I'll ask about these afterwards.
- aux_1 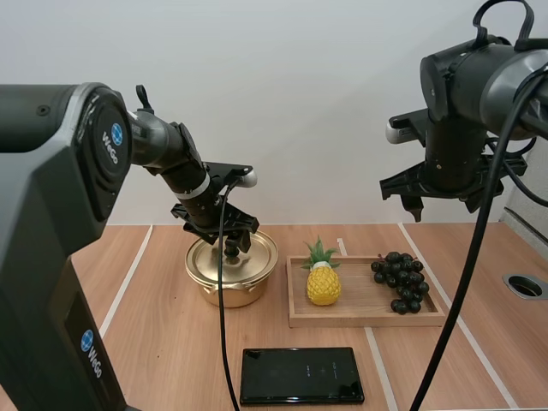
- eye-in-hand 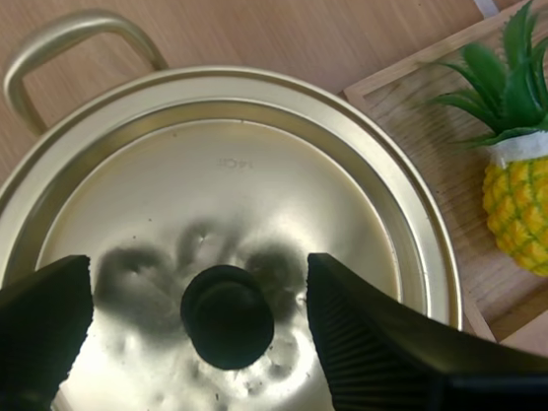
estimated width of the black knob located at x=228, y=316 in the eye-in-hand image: 24 mm
